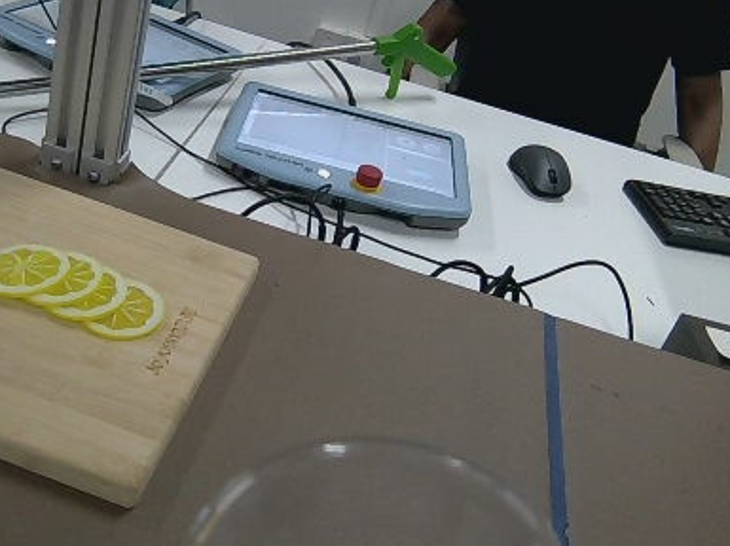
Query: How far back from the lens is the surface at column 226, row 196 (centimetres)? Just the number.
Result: 94.1
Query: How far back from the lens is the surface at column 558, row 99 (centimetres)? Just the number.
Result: 173.2
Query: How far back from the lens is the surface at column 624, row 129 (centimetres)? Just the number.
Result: 177.7
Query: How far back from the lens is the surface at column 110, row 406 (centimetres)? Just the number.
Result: 49.8
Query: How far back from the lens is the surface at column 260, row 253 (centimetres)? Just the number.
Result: 69.3
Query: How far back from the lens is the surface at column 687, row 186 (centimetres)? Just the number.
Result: 130.3
